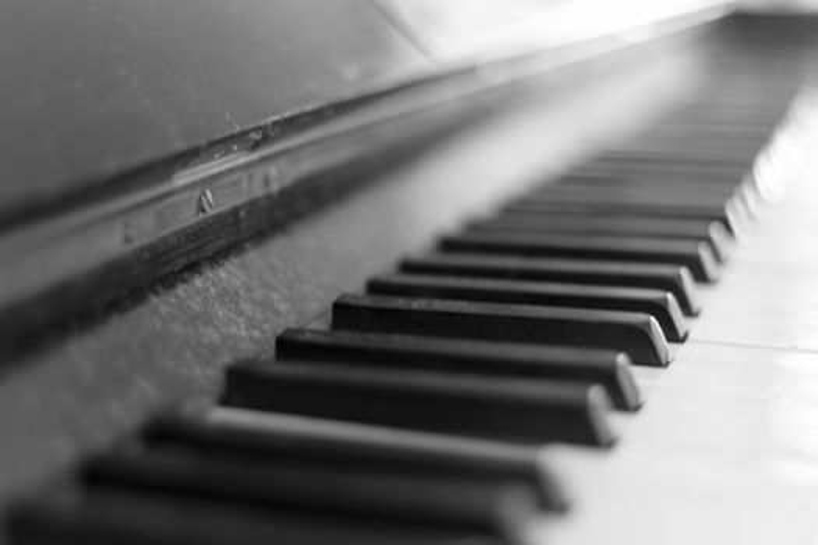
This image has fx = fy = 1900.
The distance between the lens and the piano key at column 315, row 486 is 38 cm.
Of the spot at column 628, row 430 and the spot at column 31, row 432, the one nearer the lens is the spot at column 31, row 432.
The distance from the camera to the spot at column 128, row 106 is 45 cm.
Between the spot at column 31, row 432 and the piano key at column 315, row 486, the distance is 6 cm.
The spot at column 63, row 371 appears at a camera distance of 40 cm.
